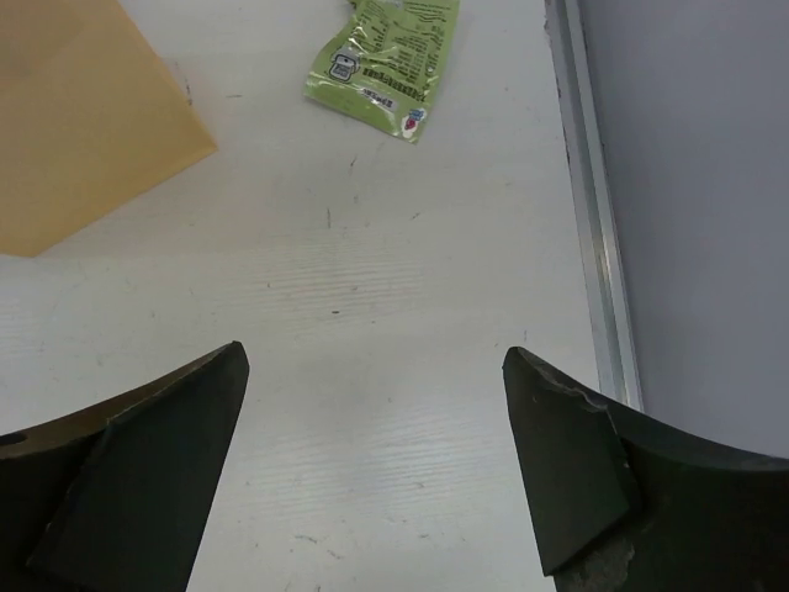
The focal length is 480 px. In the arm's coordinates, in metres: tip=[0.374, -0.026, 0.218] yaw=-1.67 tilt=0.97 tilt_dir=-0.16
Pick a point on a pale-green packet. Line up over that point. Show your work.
Pale-green packet: at (376, 73)
Where the gripper would land: (362, 349)
Gap right in the picture: about 0.007 m
Gap up in the picture: about 0.198 m
Picture right, in the arm's axes = (cos(yaw), sin(yaw)) = (cos(-1.67), sin(-1.67)) = (-0.099, -0.995)
Picture up, in the arm's axes = (-sin(yaw), cos(yaw)) = (0.995, -0.099)
Move = gap right * picture right + gap up * picture up = 0.007 * (-0.099, -0.995) + 0.198 * (0.995, -0.099) = (0.196, -0.027) m
Target = tip + move = (0.374, -0.026) + (0.196, -0.027) = (0.570, -0.053) m
Distance to move = sqrt(0.196^2 + (-0.027)^2) = 0.198 m
Already lined up (within 0.02 m)? 0.198 >= 0.02, so no
